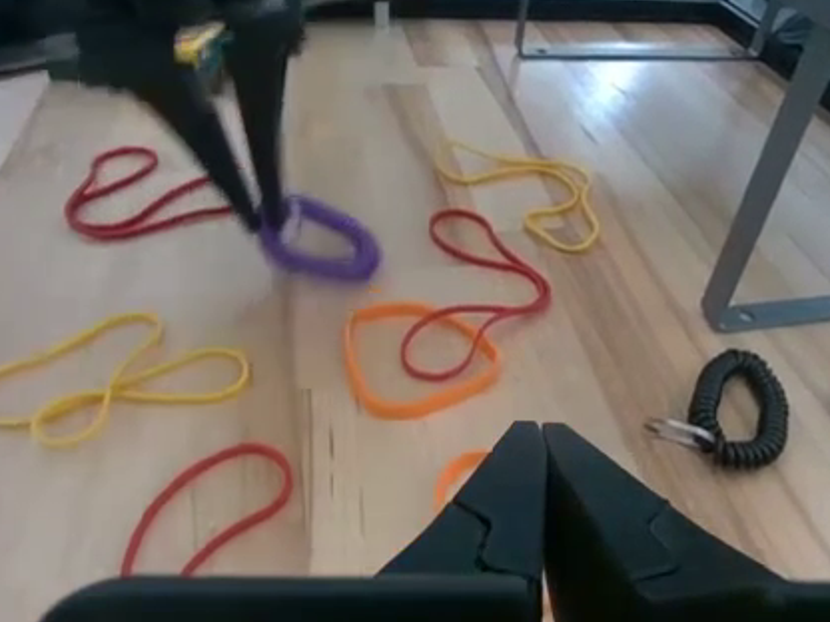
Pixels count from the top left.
Edge to edge, the black coil spans 3.5 centimetres.
In the real scene, the grey metal stand at 775,313 and the black coil at 753,453 are separated by 9.4 centimetres, point to point.
